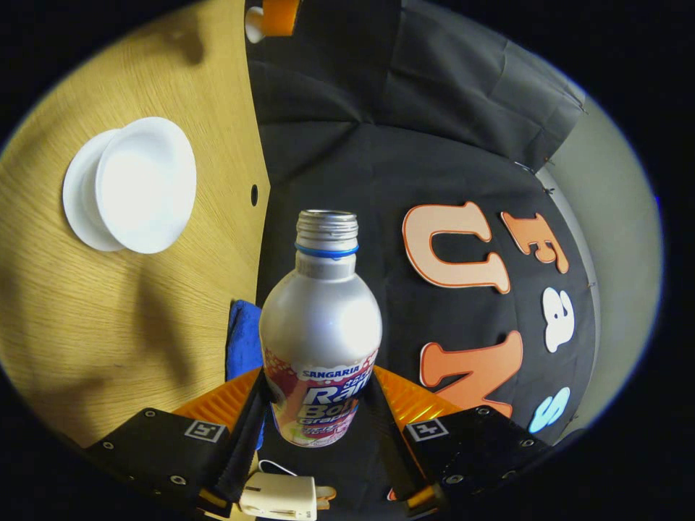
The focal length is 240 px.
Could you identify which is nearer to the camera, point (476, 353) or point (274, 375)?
point (274, 375)

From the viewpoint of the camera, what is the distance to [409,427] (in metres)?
0.066

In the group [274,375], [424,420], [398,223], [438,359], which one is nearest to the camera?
[424,420]

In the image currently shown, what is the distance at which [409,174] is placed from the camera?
631 mm

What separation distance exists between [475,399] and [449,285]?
11.43 inches

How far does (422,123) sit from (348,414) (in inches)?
35.51

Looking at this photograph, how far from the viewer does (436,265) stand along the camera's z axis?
493mm

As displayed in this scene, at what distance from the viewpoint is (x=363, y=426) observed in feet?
1.112

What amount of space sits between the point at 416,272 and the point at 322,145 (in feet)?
1.742

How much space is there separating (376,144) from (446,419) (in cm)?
78.4

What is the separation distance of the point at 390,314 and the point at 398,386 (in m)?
0.345

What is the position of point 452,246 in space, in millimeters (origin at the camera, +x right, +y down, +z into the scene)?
(258, -40, 525)

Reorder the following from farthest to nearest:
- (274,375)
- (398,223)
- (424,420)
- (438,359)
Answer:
1. (398,223)
2. (438,359)
3. (274,375)
4. (424,420)

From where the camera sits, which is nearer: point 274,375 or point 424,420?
point 424,420

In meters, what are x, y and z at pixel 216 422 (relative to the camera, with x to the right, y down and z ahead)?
(-0.052, 0.079, 0.063)

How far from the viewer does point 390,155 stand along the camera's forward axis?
0.654m

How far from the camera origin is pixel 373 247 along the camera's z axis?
20.27 inches

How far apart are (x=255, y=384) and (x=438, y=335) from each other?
40.0cm

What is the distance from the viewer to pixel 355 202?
0.581 m

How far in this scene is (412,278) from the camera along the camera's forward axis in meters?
0.480

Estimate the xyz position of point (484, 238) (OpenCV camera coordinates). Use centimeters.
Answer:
(37.5, -6.9, 55.0)

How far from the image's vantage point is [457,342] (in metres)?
0.408

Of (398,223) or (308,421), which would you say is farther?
(398,223)
